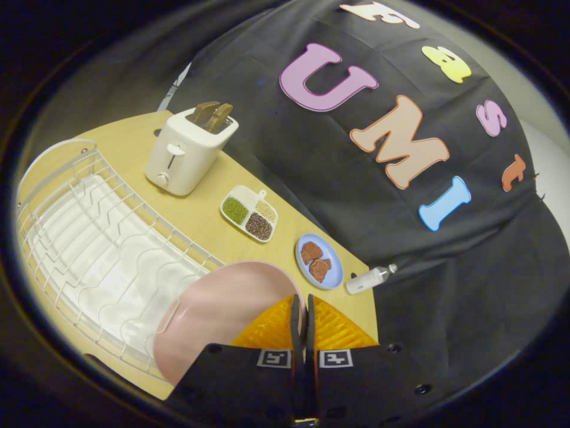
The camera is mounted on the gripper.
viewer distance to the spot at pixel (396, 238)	81 centimeters
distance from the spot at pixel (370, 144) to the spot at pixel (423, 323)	106 centimeters
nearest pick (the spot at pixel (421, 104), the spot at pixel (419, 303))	the spot at pixel (421, 104)
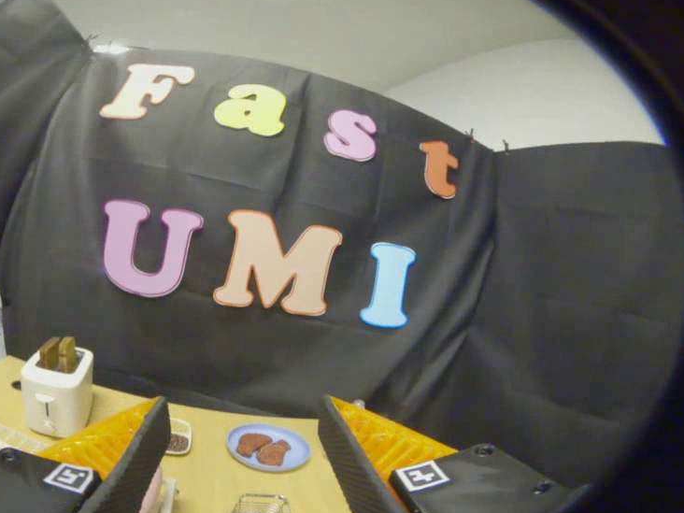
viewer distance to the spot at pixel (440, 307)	107 centimeters
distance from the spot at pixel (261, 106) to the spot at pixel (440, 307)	103 centimeters
